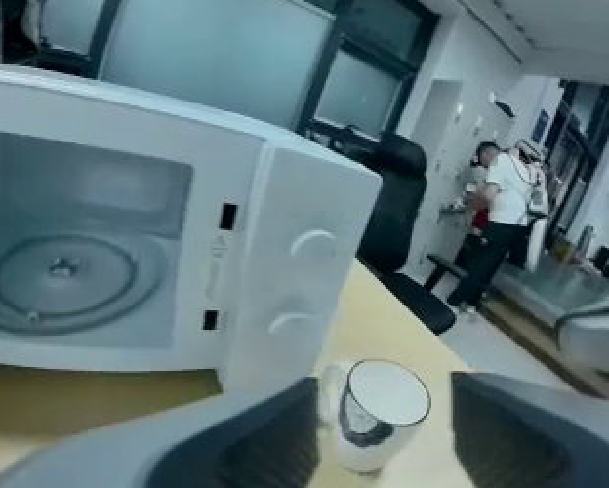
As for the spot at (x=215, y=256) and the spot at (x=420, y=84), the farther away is the spot at (x=420, y=84).
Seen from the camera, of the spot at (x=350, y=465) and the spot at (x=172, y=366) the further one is the spot at (x=172, y=366).
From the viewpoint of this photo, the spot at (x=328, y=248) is 22.9cm away.
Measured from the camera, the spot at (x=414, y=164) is 130.6cm away.
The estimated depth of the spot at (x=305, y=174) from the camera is 20.9cm.
